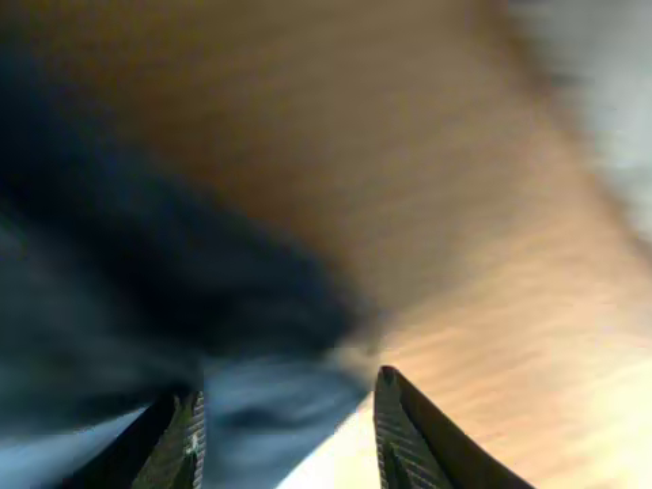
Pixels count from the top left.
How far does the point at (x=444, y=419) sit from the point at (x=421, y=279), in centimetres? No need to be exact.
That's roughly 3 centimetres.
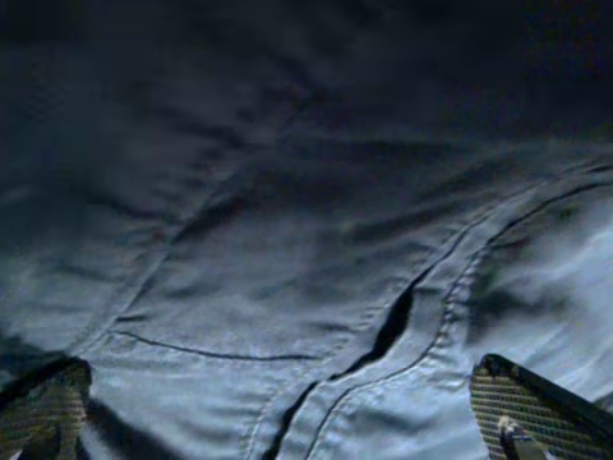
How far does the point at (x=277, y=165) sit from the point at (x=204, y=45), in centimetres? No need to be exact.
That's roughly 3 centimetres.
